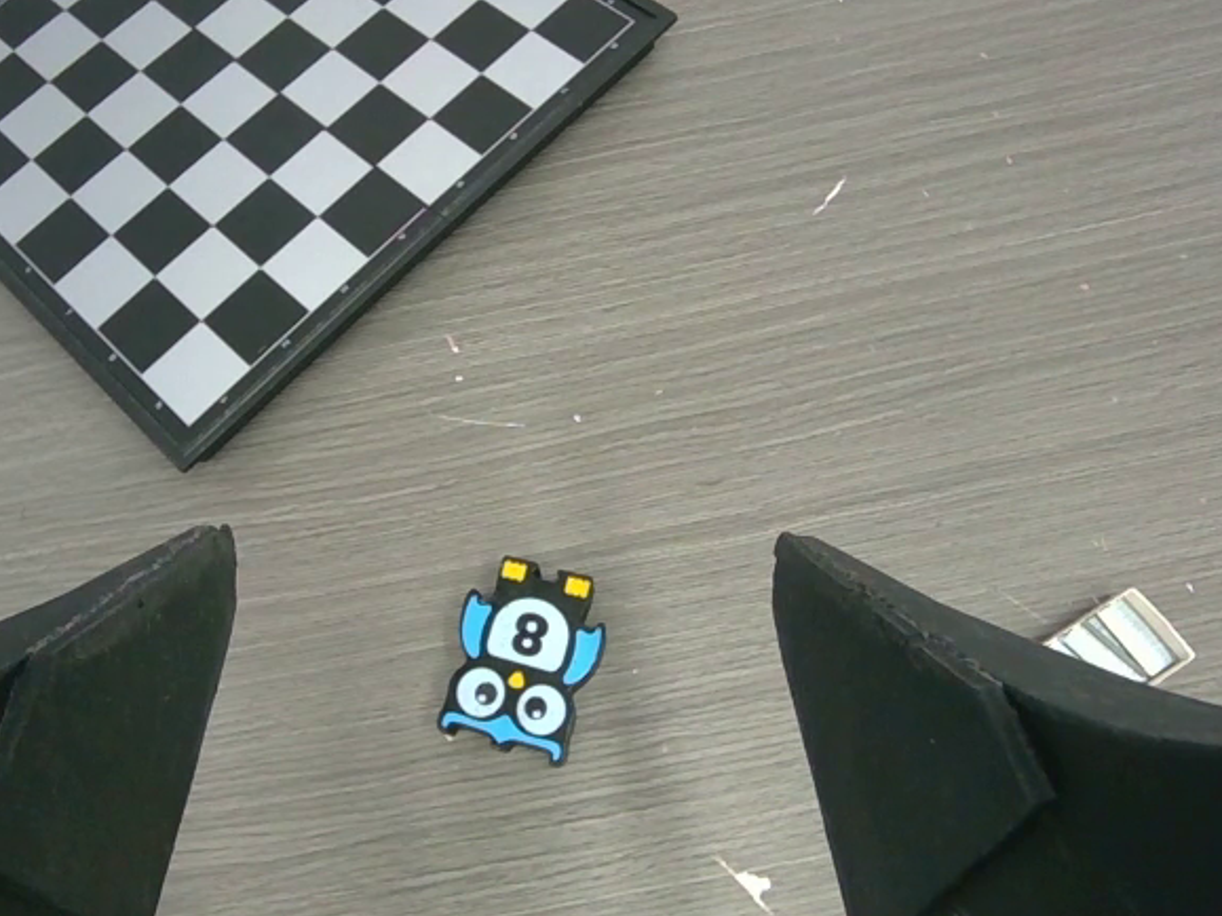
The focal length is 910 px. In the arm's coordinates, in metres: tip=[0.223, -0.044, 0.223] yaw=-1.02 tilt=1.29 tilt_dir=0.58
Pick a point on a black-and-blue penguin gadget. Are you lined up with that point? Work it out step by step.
Black-and-blue penguin gadget: pixel (524, 663)
Where the gripper would land, going straight down: (563, 708)
Offset right in the picture: about -0.015 m
Offset up in the picture: about 0.016 m
Picture right, in the arm's axes = (cos(yaw), sin(yaw)) = (cos(-1.02), sin(-1.02)) = (0.523, -0.852)
Picture up, in the arm's axes = (-sin(yaw), cos(yaw)) = (0.852, 0.523)
Move = offset right * picture right + offset up * picture up = -0.015 * (0.523, -0.852) + 0.016 * (0.852, 0.523) = (0.006, 0.021) m
New position = tip + move = (0.223, -0.044) + (0.006, 0.021) = (0.229, -0.023) m
Length of the move = sqrt(0.006^2 + 0.021^2) = 0.022 m
Lined up (within 0.02 m)? 0.022 >= 0.02, so no
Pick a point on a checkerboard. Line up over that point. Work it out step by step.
Checkerboard: pixel (254, 138)
Where the gripper would land, going straight down: (563, 708)
Offset right in the picture: about -0.142 m
Offset up in the picture: about 0.266 m
Picture right, in the arm's axes = (cos(yaw), sin(yaw)) = (cos(-1.02), sin(-1.02)) = (0.523, -0.852)
Picture up, in the arm's axes = (-sin(yaw), cos(yaw)) = (0.852, 0.523)
Move = offset right * picture right + offset up * picture up = -0.142 * (0.523, -0.852) + 0.266 * (0.852, 0.523) = (0.152, 0.260) m
New position = tip + move = (0.223, -0.044) + (0.152, 0.260) = (0.375, 0.216) m
Length of the move = sqrt(0.152^2 + 0.260^2) = 0.301 m
Lined up before moving (within 0.02 m)? 0.301 >= 0.02, so no
